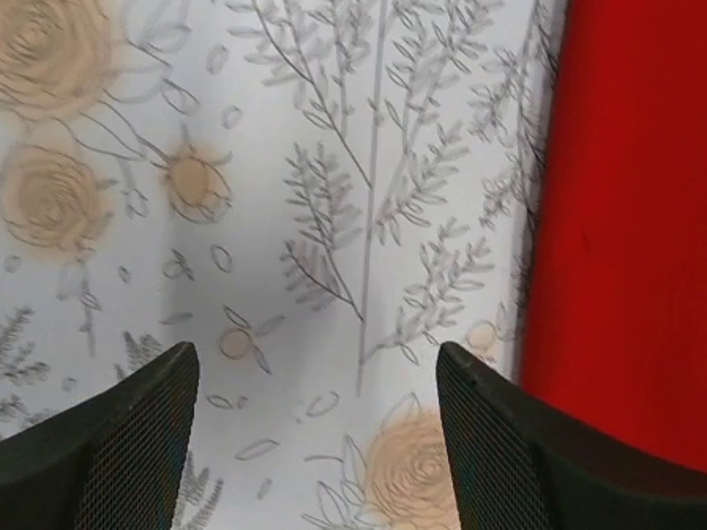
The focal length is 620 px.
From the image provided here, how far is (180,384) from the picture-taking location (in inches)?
4.99

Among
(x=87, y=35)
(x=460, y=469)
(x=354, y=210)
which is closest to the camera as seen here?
(x=460, y=469)

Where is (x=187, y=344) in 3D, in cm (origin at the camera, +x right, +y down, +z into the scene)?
(-3.8, 1.8, 14.0)

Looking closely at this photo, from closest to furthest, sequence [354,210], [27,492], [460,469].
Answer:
1. [27,492]
2. [460,469]
3. [354,210]

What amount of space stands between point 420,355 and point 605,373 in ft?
0.204

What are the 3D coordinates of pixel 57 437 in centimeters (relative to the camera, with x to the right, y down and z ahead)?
(-4.2, 2.4, 8.5)

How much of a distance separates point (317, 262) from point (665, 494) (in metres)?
0.130

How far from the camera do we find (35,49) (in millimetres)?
156

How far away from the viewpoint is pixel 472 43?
181mm

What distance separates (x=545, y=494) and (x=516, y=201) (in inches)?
5.03

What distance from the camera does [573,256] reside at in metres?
0.195

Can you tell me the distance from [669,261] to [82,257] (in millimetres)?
180

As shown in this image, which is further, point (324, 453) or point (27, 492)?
point (324, 453)

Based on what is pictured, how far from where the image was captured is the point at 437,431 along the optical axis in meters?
0.201

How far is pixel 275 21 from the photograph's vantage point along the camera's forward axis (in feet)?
0.550

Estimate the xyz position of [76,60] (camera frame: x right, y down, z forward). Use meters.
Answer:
(-0.072, -0.053, 0.158)

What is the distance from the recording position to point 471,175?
188 mm

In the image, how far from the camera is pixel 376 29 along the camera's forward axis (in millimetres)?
174

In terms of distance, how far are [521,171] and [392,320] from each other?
0.060m

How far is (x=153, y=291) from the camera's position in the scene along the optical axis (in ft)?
0.569

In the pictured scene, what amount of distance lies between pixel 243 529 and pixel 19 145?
131 millimetres

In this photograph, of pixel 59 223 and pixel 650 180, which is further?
pixel 650 180

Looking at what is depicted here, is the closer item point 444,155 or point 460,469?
point 460,469
